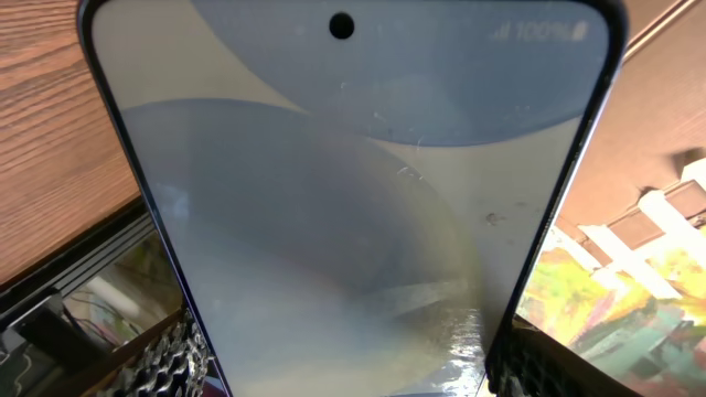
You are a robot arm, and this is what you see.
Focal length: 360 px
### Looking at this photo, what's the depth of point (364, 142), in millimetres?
It's roughly 62 millimetres from the lens.

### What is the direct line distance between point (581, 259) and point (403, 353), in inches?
44.0 inches

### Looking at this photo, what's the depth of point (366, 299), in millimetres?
Depth: 83 millimetres.

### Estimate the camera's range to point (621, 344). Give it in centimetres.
Depth: 113.2 centimetres.

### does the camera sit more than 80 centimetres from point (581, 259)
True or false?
true

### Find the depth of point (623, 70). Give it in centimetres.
The camera is 71.7 centimetres from point (623, 70).

